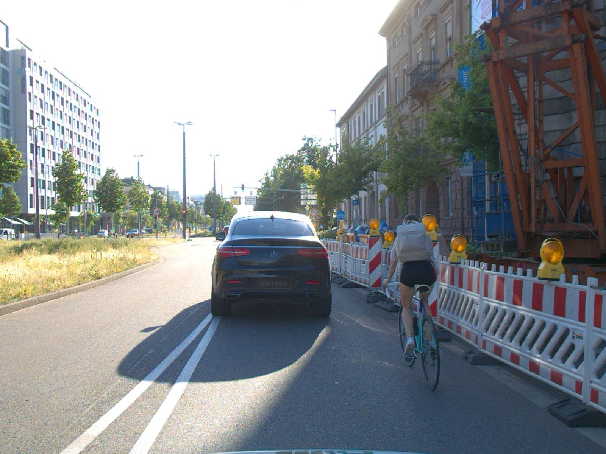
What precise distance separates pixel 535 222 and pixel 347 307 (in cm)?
395

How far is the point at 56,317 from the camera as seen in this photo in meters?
10.0

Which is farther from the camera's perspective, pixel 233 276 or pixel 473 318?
pixel 233 276

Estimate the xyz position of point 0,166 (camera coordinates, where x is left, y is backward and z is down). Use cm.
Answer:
(1168, -2344, -223)

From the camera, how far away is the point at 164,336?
8379 mm

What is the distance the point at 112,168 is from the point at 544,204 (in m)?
37.7

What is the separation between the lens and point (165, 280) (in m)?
16.8

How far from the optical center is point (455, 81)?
17175mm

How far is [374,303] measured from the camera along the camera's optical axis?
1220 cm

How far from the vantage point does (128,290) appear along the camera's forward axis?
47.0 feet

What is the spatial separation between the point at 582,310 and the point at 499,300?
1.58 metres

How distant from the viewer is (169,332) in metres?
8.73

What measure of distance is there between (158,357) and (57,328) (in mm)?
2775

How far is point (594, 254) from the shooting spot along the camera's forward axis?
915 centimetres

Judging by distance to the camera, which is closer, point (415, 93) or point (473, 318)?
point (473, 318)

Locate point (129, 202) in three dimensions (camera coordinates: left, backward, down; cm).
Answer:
(1259, -4406, -169)

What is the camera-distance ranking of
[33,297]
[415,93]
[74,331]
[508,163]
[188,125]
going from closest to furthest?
1. [74,331]
2. [508,163]
3. [33,297]
4. [415,93]
5. [188,125]

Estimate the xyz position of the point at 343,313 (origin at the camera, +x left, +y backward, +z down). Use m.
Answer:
(-0.70, -10.78, 1.45)

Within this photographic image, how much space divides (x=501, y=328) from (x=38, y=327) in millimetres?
6578

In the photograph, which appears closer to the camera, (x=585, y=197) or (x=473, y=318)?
(x=473, y=318)

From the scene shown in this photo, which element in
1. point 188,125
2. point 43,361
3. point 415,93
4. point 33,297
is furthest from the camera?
point 188,125

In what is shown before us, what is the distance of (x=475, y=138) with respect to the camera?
54.0ft

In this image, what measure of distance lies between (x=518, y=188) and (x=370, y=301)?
4.17 metres
